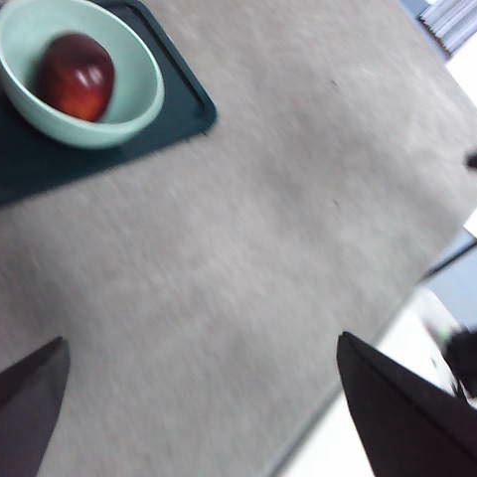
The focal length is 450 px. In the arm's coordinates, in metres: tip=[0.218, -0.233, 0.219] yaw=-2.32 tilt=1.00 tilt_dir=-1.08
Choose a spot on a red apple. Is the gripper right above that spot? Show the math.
Red apple: at (75, 74)
Spot straight below the gripper: (61, 447)
Error right in the picture ≈ -0.043 m (as if seen from straight overhead; perspective puts the point's pixel right of the landing spot)
Error up in the picture ≈ 0.231 m
Picture right, in the arm's axes = (cos(yaw), sin(yaw)) = (cos(-2.32), sin(-2.32)) = (-0.681, -0.732)
Picture up, in the arm's axes = (-sin(yaw), cos(yaw)) = (0.732, -0.681)
Move = error right * picture right + error up * picture up = -0.043 * (-0.681, -0.732) + 0.231 * (0.732, -0.681) = (0.198, -0.126) m
New position = tip + move = (0.218, -0.233) + (0.198, -0.126) = (0.416, -0.359) m
Length of the move = sqrt(0.198^2 + (-0.126)^2) = 0.235 m
Lined up (within 0.02 m)? 0.235 >= 0.02, so no
